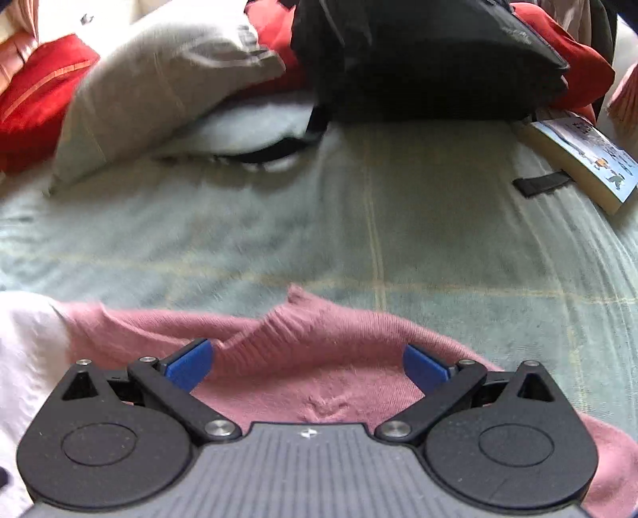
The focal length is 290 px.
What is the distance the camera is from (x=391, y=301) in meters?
0.19

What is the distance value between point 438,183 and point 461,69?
13.3 centimetres

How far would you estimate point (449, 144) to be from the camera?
0.29 metres

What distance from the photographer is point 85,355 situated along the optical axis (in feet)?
0.49

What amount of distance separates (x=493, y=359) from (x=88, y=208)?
0.46 m

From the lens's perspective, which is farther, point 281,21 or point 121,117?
point 281,21

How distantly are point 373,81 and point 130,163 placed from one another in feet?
1.14

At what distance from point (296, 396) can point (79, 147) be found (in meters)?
0.50

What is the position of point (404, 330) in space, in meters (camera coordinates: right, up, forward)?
(0.055, -0.033, 0.164)

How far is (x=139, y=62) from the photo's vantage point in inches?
12.18

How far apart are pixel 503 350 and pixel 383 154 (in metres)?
0.23

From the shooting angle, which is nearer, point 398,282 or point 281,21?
point 398,282

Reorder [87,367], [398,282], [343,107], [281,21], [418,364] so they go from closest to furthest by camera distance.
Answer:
[87,367]
[418,364]
[398,282]
[343,107]
[281,21]

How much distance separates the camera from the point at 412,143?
299 millimetres

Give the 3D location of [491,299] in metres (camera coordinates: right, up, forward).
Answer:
(0.128, -0.018, 0.180)

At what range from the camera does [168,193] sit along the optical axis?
0.964 ft

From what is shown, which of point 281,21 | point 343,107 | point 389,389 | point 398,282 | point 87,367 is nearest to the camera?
point 87,367

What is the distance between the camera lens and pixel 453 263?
0.20 m

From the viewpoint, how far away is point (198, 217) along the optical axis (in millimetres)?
261

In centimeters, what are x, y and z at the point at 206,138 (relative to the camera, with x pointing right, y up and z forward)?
(-13.8, 18.2, 35.3)

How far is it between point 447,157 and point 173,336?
30.5cm

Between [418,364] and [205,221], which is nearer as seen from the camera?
[418,364]

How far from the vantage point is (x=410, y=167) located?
0.893 feet
